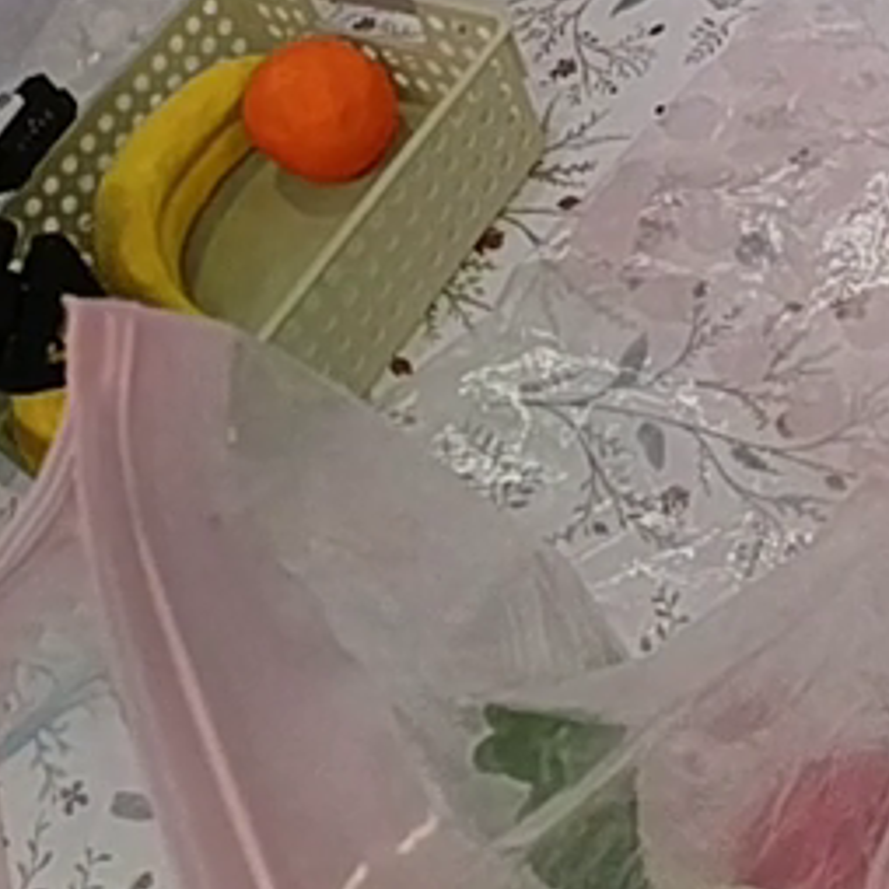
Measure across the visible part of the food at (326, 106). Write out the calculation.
Real size ≈ 6.9 cm
Endpoints: (284, 167), (365, 53)
Apparent size = √((365 - 284)² + (167 - 53)²) = 140 px
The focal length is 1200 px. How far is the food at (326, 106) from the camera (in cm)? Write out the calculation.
Depth = focal length · real size / apparent size = 1200 · 6.9 / 140 = 59.1 cm
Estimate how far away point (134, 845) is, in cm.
45.8
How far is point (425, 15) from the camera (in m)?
0.537
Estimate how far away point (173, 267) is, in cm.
58.2
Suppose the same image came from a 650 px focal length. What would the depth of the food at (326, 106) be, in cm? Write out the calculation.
Depth = focal length · real size / apparent size = 650 · 6.9 / 140 = 32.0 cm
